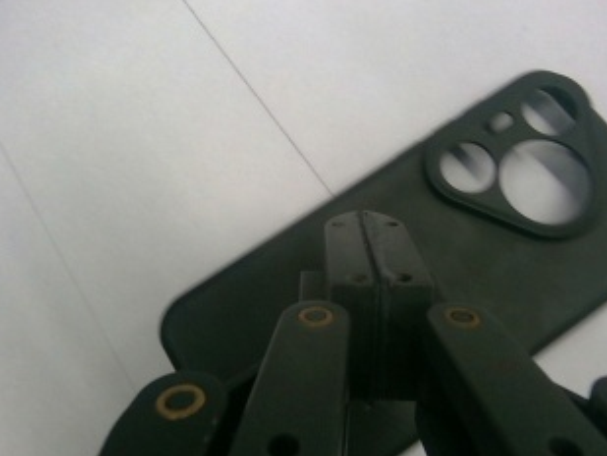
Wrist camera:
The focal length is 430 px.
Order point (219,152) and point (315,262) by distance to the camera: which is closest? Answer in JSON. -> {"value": "point (315,262)"}
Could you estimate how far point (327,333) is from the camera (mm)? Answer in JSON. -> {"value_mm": 67}
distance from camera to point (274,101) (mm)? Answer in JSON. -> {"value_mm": 165}
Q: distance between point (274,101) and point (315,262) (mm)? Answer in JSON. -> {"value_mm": 67}
